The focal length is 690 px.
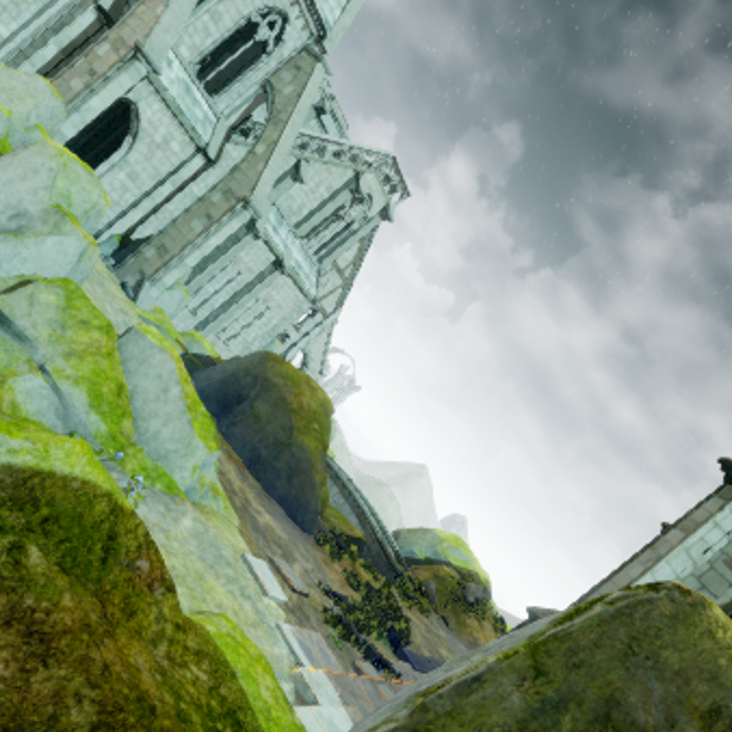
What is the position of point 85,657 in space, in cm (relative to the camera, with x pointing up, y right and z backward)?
(-145, -141, -334)

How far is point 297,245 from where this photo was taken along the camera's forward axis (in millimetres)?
35959

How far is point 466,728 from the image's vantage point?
1.75 metres

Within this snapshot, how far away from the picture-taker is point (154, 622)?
4.08 meters

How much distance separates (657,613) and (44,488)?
3351 millimetres

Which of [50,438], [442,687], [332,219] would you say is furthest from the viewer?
[332,219]

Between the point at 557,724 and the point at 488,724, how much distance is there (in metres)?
0.19

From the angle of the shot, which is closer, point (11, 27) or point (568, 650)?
point (568, 650)

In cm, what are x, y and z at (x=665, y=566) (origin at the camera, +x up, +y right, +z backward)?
(-338, 499, -1191)

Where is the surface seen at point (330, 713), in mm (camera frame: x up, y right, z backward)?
(-5608, -613, -11022)

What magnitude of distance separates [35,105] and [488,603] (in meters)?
35.6

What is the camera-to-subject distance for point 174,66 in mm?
25217

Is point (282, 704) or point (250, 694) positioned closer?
point (250, 694)

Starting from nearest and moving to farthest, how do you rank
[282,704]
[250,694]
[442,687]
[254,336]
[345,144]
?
[442,687] < [250,694] < [282,704] < [345,144] < [254,336]

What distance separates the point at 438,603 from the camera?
119 feet

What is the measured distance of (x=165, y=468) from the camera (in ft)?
46.0

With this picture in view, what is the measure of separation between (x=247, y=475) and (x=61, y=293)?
874 cm

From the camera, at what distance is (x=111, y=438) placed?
13.4 meters

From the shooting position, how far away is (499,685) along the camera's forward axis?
186 centimetres

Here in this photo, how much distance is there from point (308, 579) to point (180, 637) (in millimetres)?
14476

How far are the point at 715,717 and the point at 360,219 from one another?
123 ft

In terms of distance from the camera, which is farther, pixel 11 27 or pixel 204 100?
pixel 204 100

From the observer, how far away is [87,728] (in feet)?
10.2
